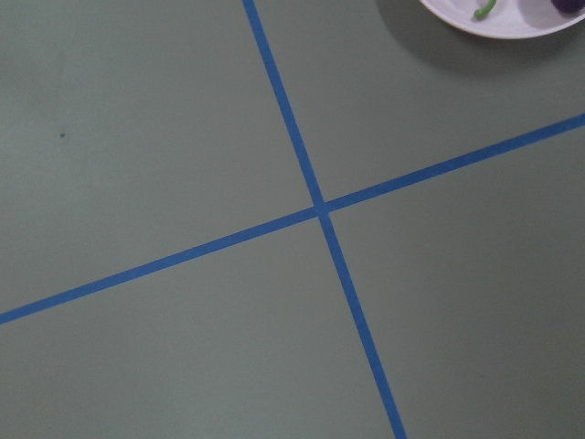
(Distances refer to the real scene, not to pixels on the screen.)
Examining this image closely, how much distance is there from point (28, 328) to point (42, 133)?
0.197m

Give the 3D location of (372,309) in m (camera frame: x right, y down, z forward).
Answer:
(0.072, 0.080, 0.384)

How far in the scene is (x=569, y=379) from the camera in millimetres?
363

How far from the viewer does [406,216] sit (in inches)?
15.01

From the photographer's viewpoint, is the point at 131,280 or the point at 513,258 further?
the point at 131,280

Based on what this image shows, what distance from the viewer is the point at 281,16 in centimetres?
39.8

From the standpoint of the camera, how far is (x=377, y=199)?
0.385m

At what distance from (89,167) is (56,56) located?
11.9 centimetres

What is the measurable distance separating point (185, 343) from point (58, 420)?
0.153 metres

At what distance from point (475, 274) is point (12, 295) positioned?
1.468ft

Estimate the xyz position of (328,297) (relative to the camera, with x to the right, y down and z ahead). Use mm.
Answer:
(33, 70, 388)

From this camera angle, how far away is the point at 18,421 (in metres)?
0.423

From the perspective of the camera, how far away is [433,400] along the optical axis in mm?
376

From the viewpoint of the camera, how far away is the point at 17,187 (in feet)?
1.401

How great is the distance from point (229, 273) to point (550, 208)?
29.1 cm

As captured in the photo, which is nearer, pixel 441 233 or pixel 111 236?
pixel 441 233

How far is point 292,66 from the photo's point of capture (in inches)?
15.57

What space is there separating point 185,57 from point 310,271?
23.7 cm

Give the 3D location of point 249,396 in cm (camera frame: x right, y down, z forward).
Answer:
(-4.0, 16.3, 39.6)

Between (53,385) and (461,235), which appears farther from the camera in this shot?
(53,385)

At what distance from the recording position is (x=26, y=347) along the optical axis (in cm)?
42.3
